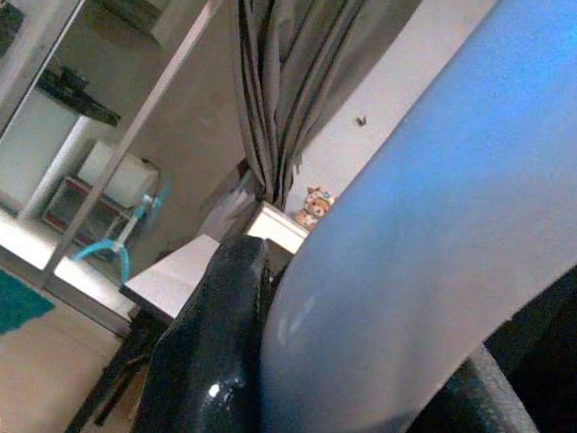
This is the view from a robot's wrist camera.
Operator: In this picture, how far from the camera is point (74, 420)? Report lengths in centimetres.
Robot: 73
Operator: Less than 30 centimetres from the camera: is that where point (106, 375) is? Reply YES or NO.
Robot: NO
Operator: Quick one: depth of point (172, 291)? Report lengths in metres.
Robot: 0.80
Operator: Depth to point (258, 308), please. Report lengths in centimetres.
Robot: 7
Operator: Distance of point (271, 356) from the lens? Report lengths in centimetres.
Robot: 6
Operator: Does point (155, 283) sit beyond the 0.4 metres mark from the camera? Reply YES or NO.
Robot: YES
